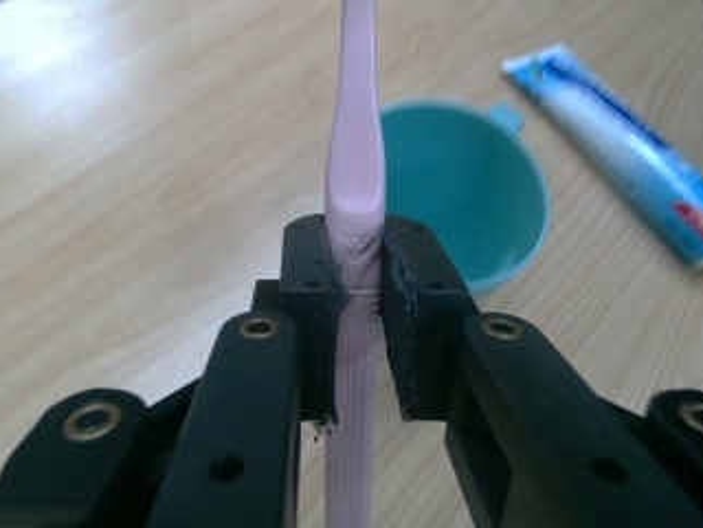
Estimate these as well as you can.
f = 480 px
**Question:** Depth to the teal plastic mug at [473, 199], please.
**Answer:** about 0.240 meters

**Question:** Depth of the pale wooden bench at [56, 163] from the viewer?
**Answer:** about 0.277 meters

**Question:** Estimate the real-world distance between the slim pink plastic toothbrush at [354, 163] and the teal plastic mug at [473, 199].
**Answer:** about 0.163 meters

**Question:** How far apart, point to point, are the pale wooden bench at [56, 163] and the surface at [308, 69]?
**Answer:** about 0.178 meters

